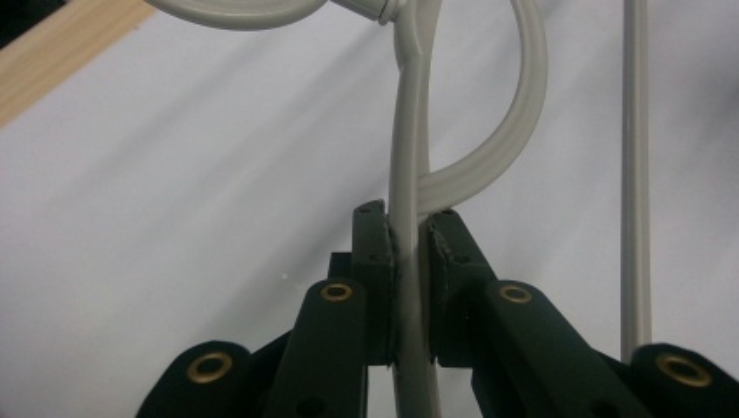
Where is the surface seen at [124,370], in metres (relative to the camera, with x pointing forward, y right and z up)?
(0.197, -0.129, -0.085)

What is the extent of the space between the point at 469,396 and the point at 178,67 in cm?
27.7

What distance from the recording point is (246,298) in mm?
207

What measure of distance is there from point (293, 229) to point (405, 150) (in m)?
0.138

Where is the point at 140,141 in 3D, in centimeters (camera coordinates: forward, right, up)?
(24.6, -15.0, 4.4)

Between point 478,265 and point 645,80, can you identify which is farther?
point 645,80

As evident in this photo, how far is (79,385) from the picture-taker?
0.196 meters

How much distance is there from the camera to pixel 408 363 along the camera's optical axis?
0.078 m

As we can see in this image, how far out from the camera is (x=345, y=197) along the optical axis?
0.224 meters

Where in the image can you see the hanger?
(410,166)

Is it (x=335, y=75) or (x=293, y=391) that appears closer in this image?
(x=293, y=391)

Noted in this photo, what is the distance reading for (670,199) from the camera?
0.212 meters

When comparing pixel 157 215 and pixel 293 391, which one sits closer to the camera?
pixel 293 391

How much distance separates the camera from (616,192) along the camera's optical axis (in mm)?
215

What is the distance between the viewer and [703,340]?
0.611 feet

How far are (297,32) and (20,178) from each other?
20.5 centimetres

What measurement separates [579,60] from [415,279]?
236 millimetres

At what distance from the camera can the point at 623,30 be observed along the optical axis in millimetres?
254
